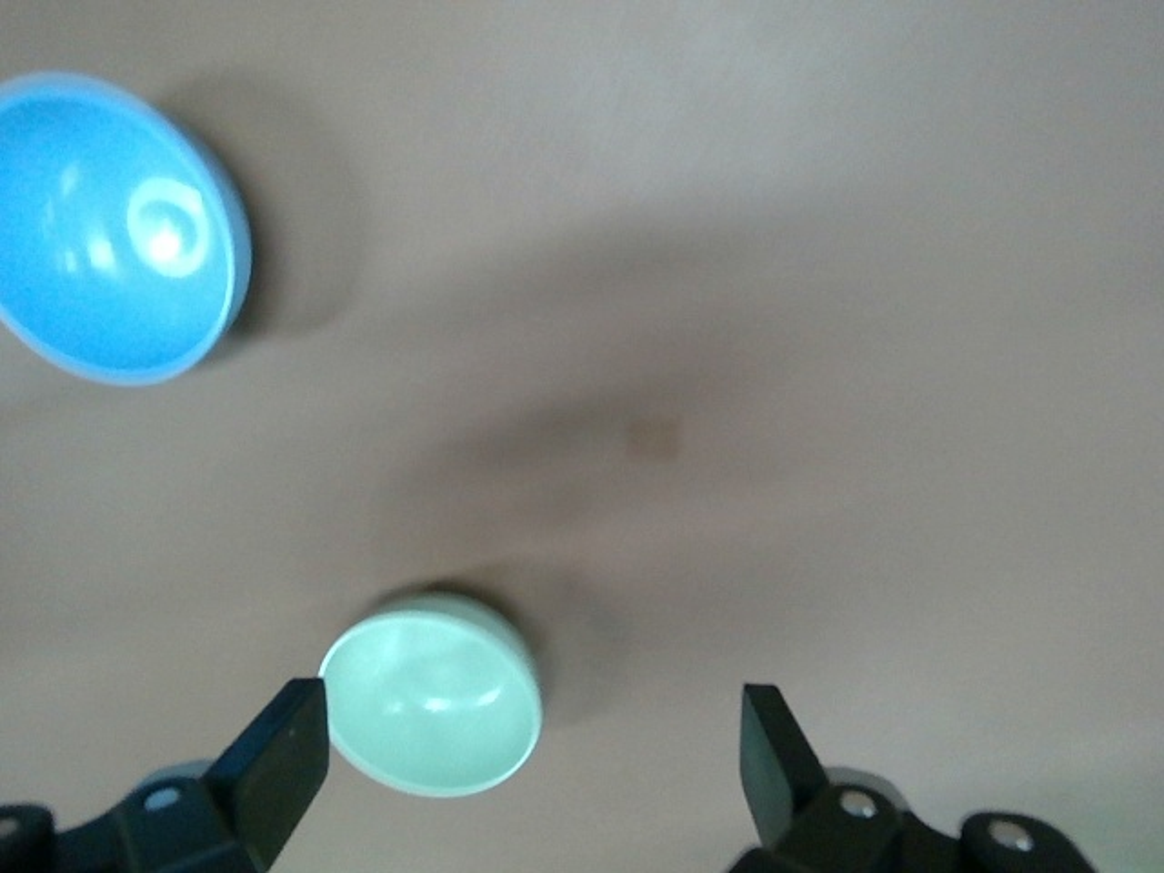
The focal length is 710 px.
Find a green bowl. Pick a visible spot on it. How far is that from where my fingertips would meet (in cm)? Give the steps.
Where the fingertips would meet: pixel (540, 695), depth: about 16.4 cm
Green bowl: pixel (435, 702), depth: about 45.0 cm
Forward = object depth - fingertip depth = 45.0 - 16.4 = 28.6 cm
Right of the fingertips: about -8.6 cm
Down from the fingertips: about 10.9 cm
Distance = sqrt(forward^2 + right^2 + down^2) = sqrt(28.6^2 + (-8.6)^2 + 10.9^2) = 31.8 cm
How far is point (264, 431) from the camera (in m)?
0.414
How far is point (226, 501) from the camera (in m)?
0.432
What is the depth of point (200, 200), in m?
0.352
